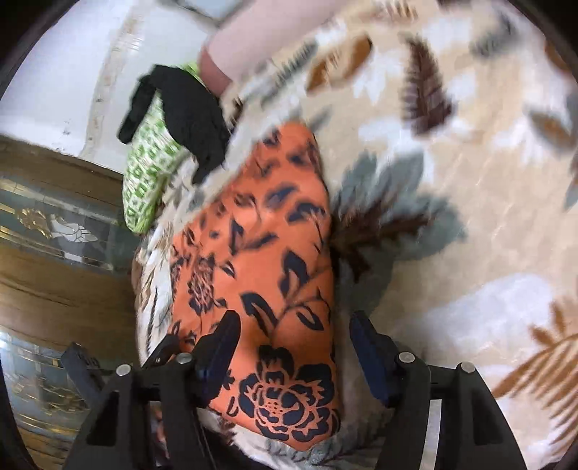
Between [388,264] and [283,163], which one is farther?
[283,163]

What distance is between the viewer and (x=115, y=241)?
0.933 metres

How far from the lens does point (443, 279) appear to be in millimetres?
118

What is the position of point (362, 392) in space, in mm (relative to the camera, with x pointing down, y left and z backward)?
(96, -49, -128)

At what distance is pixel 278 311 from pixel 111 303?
3.772 feet

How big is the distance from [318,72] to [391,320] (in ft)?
1.241

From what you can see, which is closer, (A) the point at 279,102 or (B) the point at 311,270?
(B) the point at 311,270

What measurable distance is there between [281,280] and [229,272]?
0.194 ft

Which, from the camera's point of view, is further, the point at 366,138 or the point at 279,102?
the point at 279,102

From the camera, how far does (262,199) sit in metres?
0.189

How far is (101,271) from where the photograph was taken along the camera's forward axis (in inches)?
32.83

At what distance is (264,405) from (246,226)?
0.145 m

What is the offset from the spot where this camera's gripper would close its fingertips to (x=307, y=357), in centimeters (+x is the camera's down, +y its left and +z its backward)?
(2.8, -0.9, 0.0)

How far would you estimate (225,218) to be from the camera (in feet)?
0.710

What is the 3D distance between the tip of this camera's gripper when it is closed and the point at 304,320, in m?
0.012

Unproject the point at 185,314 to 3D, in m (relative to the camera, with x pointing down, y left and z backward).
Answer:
(0.070, 0.123, -0.232)

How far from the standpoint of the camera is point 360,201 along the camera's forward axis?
0.179 m

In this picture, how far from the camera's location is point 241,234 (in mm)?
194

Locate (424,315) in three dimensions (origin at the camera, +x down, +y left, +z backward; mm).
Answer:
(39, -86, -122)

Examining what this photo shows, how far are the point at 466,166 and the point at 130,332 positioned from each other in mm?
1300

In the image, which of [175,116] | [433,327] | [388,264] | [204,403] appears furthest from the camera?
[175,116]

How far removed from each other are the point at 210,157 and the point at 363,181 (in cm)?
37.9

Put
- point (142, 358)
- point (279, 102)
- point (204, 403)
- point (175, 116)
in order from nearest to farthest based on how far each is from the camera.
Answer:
point (204, 403), point (279, 102), point (175, 116), point (142, 358)

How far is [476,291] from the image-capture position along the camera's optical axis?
10.0 centimetres

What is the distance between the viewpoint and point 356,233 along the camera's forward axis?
174 mm

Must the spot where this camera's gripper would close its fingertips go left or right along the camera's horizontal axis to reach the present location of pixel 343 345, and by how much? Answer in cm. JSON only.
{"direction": "right", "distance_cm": 3.7}

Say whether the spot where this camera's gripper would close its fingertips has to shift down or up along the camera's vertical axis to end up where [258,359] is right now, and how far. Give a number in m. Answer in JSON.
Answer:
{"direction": "down", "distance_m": 0.035}
